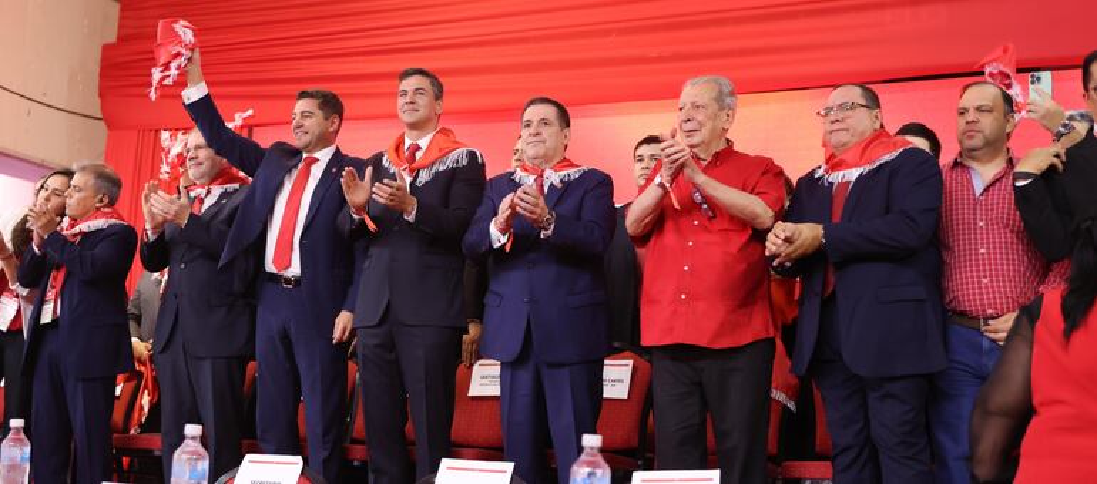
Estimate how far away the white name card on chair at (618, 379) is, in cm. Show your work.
Opposite edges: (617, 358), (617, 399)
Real span ≈ 14.8 cm
Apparent span = 399 - 358 = 41 px
Focal length ≈ 1150 px
Depth = focal length · real span / apparent span = 1150 · 14.8 / 41 = 415.1 cm
